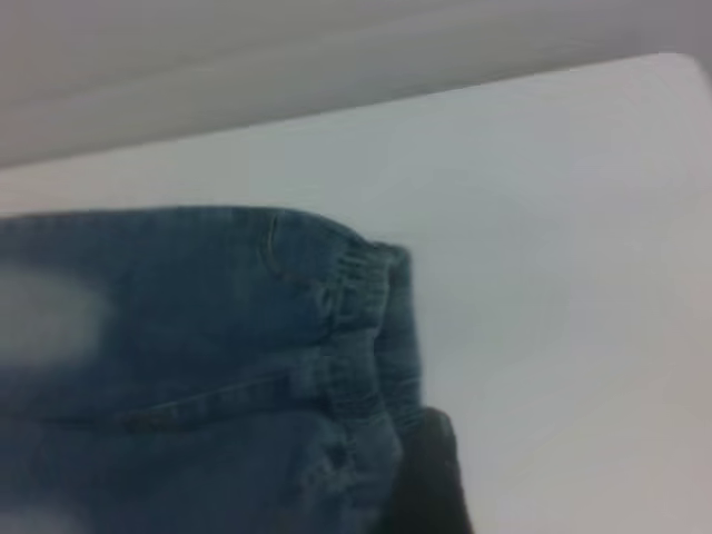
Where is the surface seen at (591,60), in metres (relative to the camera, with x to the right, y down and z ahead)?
(0.264, -0.233, 0.746)

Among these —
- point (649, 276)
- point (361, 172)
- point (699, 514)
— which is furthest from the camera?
point (361, 172)

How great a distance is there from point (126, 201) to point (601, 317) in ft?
1.516

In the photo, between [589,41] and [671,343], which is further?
[589,41]

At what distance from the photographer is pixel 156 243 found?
626 millimetres

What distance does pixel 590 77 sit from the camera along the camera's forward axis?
2.128 feet

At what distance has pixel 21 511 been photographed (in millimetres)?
532

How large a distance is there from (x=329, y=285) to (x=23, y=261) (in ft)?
0.994

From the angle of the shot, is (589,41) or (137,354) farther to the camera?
(589,41)

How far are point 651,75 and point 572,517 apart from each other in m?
0.416

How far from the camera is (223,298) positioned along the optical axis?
22.59 inches

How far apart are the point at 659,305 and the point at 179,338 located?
375 mm

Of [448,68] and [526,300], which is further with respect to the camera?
[448,68]

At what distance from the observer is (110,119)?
2.581 ft

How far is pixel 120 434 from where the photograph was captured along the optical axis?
1.751 ft

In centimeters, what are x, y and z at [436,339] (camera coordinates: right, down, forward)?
(6.8, 5.2, 52.9)

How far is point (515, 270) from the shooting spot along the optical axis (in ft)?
1.795

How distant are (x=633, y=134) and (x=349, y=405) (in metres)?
0.347

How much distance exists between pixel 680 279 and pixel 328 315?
0.883 feet

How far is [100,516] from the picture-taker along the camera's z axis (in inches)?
20.26

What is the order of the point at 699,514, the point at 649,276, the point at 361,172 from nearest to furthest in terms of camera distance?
the point at 699,514
the point at 649,276
the point at 361,172

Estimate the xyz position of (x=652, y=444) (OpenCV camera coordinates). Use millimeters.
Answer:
(202, 114, 455)

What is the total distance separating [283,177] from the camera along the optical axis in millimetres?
661
